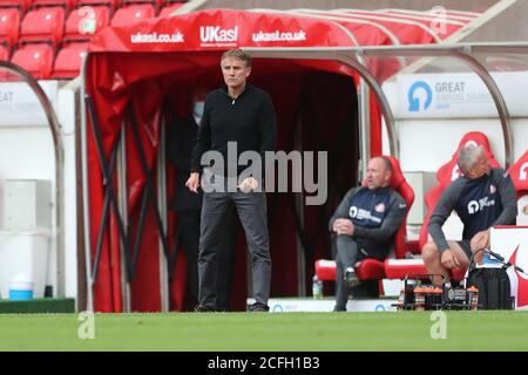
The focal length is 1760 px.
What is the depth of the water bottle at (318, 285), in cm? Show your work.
Edge pixels: (316, 275), (317, 299)
True size ≈ 22.1 cm
Size in the image = √((317 - 316)² + (299 - 275)²) = 24 px
Depth = focal length × true size / size in the image = 1760 × 22.1 / 24 = 1620.7 cm
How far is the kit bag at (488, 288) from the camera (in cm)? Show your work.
Edge pixels: (466, 285), (510, 285)
True size ≈ 29.6 cm
Size in the image = 510 - 466 = 44 px
Depth = focal length × true size / size in the image = 1760 × 29.6 / 44 = 1184.0 cm
